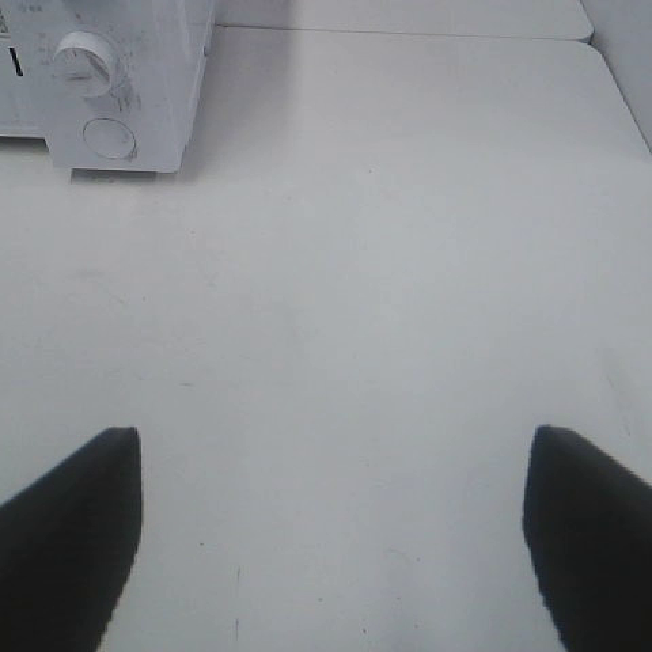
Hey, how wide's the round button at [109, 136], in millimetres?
about 35 millimetres
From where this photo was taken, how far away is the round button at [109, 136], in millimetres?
about 486 millimetres
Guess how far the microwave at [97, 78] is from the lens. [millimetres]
about 432 millimetres
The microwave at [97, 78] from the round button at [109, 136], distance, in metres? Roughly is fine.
about 0.06 metres
